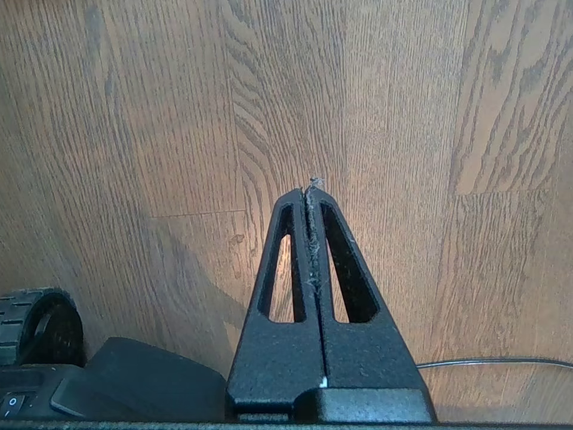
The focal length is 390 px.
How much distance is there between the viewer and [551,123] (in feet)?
1.46

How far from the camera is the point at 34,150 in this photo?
44.5 cm

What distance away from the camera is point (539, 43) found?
41.2cm

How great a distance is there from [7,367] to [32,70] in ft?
1.02

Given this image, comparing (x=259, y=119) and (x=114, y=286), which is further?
(x=114, y=286)

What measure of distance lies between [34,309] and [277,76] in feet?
1.28

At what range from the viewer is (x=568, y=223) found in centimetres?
49.8

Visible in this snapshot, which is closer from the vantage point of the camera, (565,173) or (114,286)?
(565,173)

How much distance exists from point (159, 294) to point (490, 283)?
0.45 metres

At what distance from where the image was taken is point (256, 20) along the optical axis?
39.6cm

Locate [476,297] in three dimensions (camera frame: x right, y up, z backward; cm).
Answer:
(25.8, -11.3, -53.3)

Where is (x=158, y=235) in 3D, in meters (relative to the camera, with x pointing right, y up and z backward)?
(-0.167, -0.027, -0.493)

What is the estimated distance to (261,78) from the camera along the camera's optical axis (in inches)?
16.50

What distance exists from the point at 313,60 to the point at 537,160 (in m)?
0.29

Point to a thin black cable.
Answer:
(535, 361)

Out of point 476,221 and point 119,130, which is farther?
point 476,221

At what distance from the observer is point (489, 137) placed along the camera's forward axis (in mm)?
448

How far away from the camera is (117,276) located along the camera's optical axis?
1.693ft
